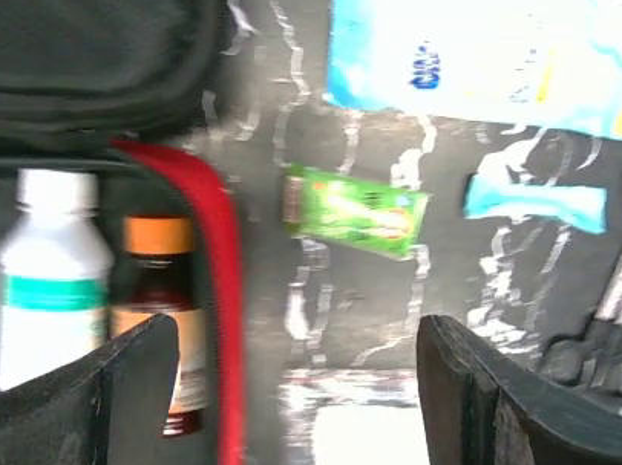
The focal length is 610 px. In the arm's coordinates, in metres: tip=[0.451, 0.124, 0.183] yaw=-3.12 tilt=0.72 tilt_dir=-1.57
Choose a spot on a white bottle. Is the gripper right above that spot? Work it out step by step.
White bottle: pixel (54, 259)
Spot straight below the gripper: (299, 237)
Offset right in the picture ≈ -0.104 m
Offset up in the picture ≈ -0.003 m
Picture right, in the arm's axes = (cos(yaw), sin(yaw)) = (cos(-3.12), sin(-3.12)) = (-1.000, -0.022)
Picture up, in the arm's axes = (-sin(yaw), cos(yaw)) = (0.022, -1.000)
Move = offset right · picture right + offset up · picture up = -0.104 · (-1.000, -0.022) + (-0.003) · (0.022, -1.000) = (0.104, 0.005) m
New position = tip + move = (0.451, 0.124) + (0.104, 0.005) = (0.555, 0.129) m
Distance to move = √(0.104² + 0.005²) = 0.104 m
Lined up (within 0.02 m)? 0.104 ≥ 0.02, so no
